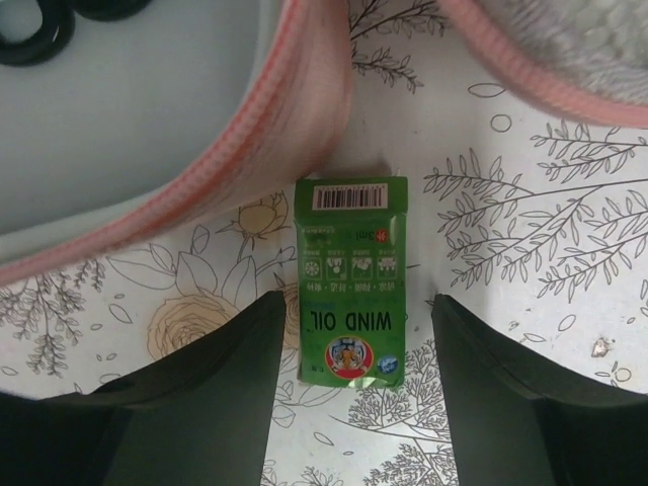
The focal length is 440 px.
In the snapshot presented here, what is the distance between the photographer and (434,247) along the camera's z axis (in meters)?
0.14

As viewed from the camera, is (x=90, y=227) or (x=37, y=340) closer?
(x=90, y=227)

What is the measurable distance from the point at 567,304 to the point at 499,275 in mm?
26

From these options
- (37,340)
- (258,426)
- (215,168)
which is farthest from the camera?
(37,340)

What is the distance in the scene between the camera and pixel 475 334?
0.10 metres

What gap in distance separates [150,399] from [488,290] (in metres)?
0.12

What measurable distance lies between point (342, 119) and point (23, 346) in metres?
0.15

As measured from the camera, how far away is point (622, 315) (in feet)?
0.46

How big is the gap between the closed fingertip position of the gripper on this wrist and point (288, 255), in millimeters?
30

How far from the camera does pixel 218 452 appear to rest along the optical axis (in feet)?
0.30

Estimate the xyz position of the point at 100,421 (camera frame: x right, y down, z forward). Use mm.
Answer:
(-26, 21, 52)

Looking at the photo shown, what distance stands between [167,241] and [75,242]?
3.69 inches

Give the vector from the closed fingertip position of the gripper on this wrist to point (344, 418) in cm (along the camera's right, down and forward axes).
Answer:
(-0.5, 4.6, 1.6)

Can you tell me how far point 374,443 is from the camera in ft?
0.54

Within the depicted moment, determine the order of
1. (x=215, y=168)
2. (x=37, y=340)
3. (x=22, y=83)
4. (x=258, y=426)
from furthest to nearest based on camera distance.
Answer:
(x=37, y=340) → (x=22, y=83) → (x=258, y=426) → (x=215, y=168)

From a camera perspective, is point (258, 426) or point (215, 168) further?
point (258, 426)

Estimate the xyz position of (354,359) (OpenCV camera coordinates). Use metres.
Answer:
(0.010, 0.037, 0.136)

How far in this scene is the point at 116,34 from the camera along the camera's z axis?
13.7 cm

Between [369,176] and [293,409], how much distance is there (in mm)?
92

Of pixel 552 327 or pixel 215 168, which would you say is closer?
pixel 215 168

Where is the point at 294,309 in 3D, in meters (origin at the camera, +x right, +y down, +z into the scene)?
(-0.010, 0.024, 0.157)

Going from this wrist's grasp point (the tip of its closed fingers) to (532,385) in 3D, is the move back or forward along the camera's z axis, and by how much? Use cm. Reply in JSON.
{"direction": "back", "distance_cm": 7.8}

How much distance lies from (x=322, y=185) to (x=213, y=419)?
0.07 metres

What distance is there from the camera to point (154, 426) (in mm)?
64

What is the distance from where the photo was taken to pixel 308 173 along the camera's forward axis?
0.14 meters

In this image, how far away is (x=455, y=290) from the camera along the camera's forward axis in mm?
147

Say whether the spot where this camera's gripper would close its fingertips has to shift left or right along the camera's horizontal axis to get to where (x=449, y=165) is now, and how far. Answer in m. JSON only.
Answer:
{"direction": "right", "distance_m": 0.028}
